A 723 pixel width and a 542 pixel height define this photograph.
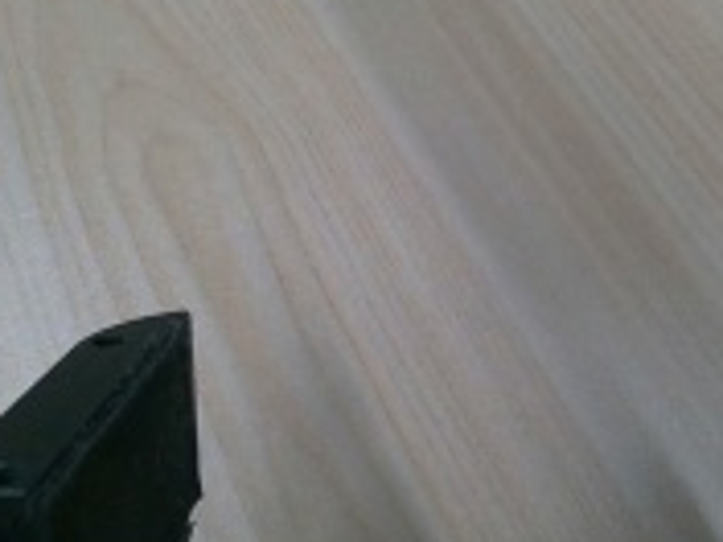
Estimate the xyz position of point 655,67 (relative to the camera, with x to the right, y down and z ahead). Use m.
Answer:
(0.051, -0.035, 0.152)

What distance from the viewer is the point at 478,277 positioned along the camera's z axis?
139mm

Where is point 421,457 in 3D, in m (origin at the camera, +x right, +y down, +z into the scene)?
(0.009, 0.027, 0.128)

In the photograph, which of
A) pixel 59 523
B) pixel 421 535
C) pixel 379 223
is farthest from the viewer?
pixel 379 223

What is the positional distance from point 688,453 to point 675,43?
2.86 inches

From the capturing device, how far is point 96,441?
7.2 centimetres

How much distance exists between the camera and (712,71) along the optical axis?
0.150m

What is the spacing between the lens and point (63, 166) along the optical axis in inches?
6.06

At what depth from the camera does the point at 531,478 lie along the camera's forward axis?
0.125 metres

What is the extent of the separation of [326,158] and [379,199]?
1.2 centimetres

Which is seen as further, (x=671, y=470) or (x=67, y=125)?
(x=67, y=125)

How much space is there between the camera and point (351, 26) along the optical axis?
0.529 ft

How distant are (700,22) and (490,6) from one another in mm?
37

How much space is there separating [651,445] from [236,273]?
68 millimetres

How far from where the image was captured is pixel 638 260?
5.41 inches

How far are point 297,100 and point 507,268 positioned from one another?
0.155 ft

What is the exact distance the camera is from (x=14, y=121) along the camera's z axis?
0.522 feet

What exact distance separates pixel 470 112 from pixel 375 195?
2.2cm

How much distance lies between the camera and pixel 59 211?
0.150 m

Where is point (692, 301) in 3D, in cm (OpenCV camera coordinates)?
(5.1, 0.5, 13.4)

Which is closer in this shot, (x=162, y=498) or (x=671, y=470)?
(x=162, y=498)

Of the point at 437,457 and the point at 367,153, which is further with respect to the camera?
the point at 367,153

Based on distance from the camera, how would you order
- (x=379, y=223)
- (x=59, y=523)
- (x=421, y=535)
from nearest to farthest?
(x=59, y=523), (x=421, y=535), (x=379, y=223)
